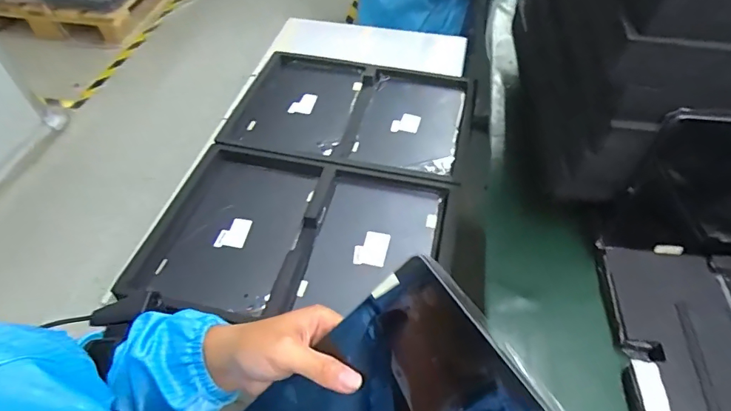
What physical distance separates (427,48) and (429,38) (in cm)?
2.3

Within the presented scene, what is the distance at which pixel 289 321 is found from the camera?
365 mm

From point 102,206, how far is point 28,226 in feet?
0.712

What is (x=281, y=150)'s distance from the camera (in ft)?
2.378

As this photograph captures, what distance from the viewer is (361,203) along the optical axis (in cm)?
68.6

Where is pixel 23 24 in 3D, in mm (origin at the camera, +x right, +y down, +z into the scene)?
(-1260, -668, 1641)

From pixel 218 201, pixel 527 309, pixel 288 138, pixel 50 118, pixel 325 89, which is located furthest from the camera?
pixel 50 118

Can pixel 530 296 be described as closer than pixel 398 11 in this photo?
Yes

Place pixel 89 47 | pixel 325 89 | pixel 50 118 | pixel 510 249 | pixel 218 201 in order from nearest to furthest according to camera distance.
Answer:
1. pixel 510 249
2. pixel 218 201
3. pixel 325 89
4. pixel 50 118
5. pixel 89 47

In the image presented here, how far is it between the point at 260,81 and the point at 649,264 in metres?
0.712

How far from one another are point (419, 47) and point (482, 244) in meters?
0.617

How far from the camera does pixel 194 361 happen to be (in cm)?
37.6

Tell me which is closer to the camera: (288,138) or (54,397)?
(54,397)

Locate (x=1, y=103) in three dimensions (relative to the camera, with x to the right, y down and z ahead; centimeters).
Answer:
(-103.2, -28.9, 126.2)

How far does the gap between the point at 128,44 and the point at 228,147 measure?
147.5 cm

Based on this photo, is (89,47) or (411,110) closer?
(411,110)

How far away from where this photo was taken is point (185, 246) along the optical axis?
0.625m

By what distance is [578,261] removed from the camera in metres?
0.489

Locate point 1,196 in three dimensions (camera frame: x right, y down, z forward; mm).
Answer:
(-1124, -28, 1377)

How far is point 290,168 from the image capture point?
71.0 cm

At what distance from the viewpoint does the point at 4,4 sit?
159.0cm

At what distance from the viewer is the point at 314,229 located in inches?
25.66

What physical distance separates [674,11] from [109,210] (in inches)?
62.70
